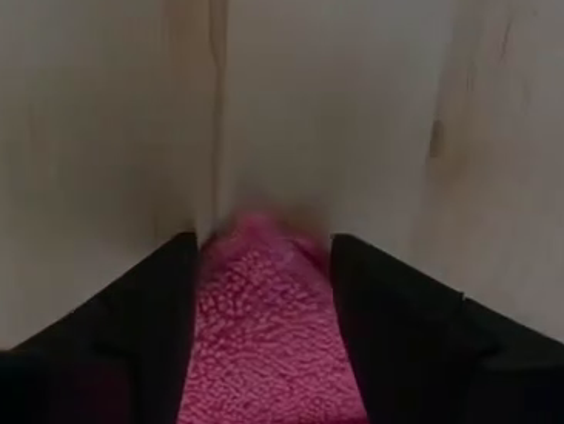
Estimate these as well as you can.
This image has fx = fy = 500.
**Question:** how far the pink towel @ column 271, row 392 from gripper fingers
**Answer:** 31 millimeters

